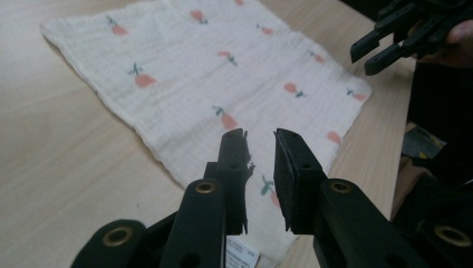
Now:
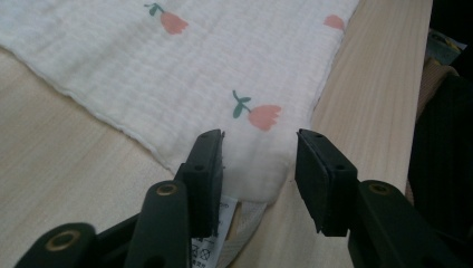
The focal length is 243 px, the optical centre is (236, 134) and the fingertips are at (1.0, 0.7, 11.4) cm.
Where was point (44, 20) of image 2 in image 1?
[153, 110]
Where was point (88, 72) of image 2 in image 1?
[173, 147]
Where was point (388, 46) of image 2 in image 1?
[372, 154]
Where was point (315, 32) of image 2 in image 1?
[319, 143]
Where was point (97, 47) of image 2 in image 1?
[181, 131]
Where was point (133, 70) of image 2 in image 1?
[200, 151]
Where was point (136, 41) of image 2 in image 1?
[204, 131]
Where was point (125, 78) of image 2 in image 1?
[194, 155]
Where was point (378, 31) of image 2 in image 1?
[365, 144]
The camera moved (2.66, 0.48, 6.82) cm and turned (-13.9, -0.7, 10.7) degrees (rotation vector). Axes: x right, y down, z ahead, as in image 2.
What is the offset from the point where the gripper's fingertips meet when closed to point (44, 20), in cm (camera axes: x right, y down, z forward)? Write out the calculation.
Match in image 1: (153, 110)
Lens distortion: small
Corrected for the turn = (153, 110) rotated by (13.9, 0.7, -10.7) degrees = (144, 65)
Shift in x = 144 - 44 = 100 px
Pixels from centre = 144 - 236 = -92 px
Depth = (focal length × move right - pixels from centre × move ahead) / shift = (243 × 2.66 - (-92) × 6.82) / 100 = (646.38 - (-627.44)) / 100 = 1273.82 / 100 = 12.7 cm
Right of the camera ≈ -10.2 cm
Down from the camera ≈ -6.0 cm
From the fingertips = (right, down, depth) - fingertips = (-10.2, -6.0, 12.7) - (1.0, 0.7, 11.4) = (-11.2, -6.7, 1.3) cm
Between the fingers? no
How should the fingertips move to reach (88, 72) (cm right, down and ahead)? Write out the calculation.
Match in image 1: (173, 147)
Lens distortion: small
Corrected for the turn = (173, 147) rotated by (13.9, 0.7, -10.7) degrees = (173, 99)
Shift in x = 173 - 88 = 85 px
Pixels from centre = 173 - 236 = -63 px
Depth = (focal length × move right - pixels from centre × move ahead) / shift = (243 × 2.66 - (-63) × 6.82) / 85 = (646.38 - (-429.66)) / 85 = 1076.04 / 85 = 12.7 cm
Right of the camera = (x - centre x) × depth / focal length = (88 - 236) × 12.7 / 243 = -7.7 cm
Down from the camera = (y - centre y) × depth / focal length = (72 - 134) × 12.7 / 243 = -3.2 cm
From the fingertips = (right, down, depth) - fingertips = (-7.7, -3.2, 12.7) - (1.0, 0.7, 11.4) = (-8.7, -3.9, 1.3) cm
Between the fingers? no
